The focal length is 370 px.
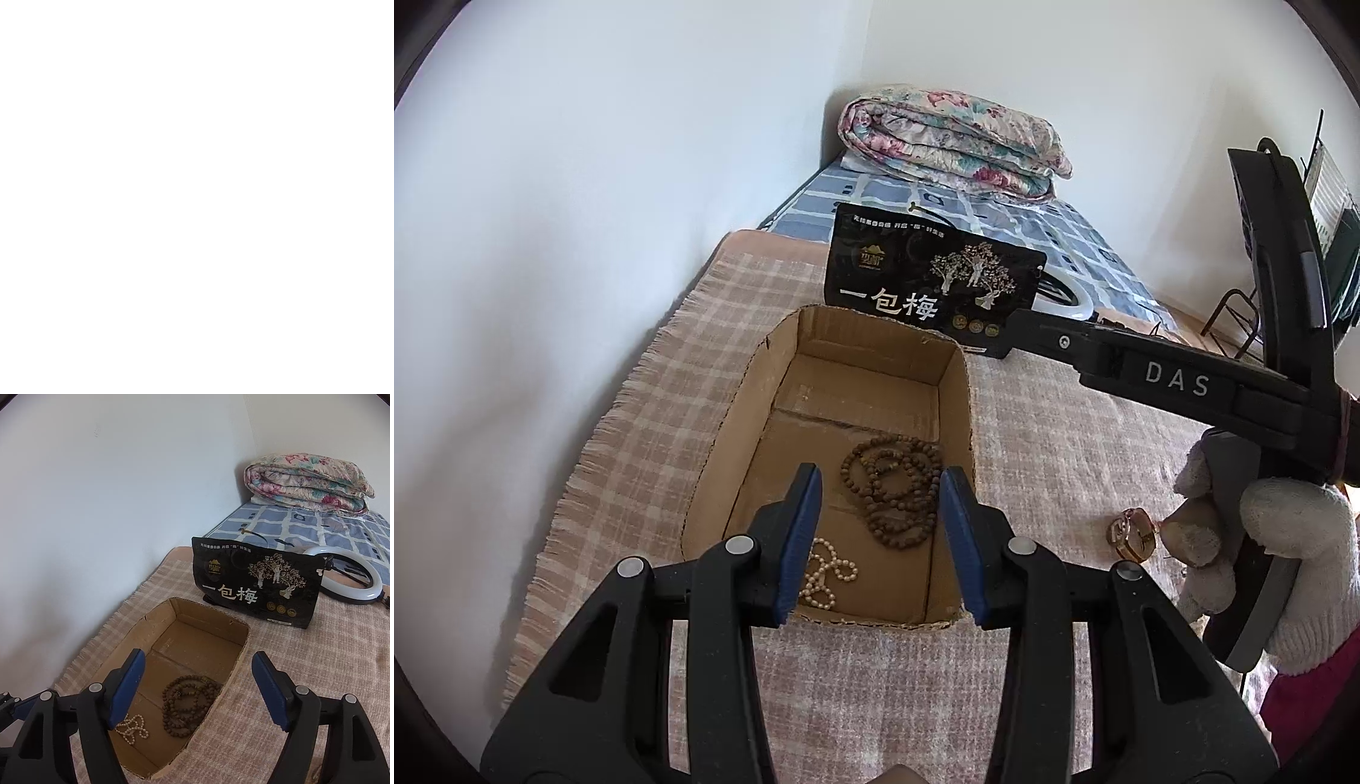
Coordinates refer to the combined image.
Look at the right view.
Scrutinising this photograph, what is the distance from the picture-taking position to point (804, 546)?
87 millimetres

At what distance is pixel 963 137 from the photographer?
93.1 centimetres

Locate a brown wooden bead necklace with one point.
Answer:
(894, 493)

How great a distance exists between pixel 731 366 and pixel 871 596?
0.260 m

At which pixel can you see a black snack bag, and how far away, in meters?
(930,280), 0.400 meters

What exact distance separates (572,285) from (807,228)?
1.601 ft

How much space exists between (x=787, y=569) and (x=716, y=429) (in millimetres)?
269

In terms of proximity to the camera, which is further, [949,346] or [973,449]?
[949,346]

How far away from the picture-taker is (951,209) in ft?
2.890

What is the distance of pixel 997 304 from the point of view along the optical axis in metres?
0.403

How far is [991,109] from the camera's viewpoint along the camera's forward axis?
0.860m

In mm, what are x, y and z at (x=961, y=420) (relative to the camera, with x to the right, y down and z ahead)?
(68, 33, 300)

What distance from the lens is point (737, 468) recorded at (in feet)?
0.855

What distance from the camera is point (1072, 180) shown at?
1349 millimetres

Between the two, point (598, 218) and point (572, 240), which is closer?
point (572, 240)

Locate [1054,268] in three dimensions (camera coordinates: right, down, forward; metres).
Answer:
(0.357, -0.228, 0.674)

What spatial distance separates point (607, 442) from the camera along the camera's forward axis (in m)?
0.266

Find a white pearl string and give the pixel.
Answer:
(821, 569)

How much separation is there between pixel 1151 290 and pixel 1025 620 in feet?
7.480

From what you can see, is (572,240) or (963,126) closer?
(572,240)

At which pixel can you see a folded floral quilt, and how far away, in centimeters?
(949, 140), 94.6 centimeters

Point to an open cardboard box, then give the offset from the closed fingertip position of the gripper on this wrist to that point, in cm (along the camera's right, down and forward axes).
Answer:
[954, 385], offset (7.1, -3.0, 20.8)
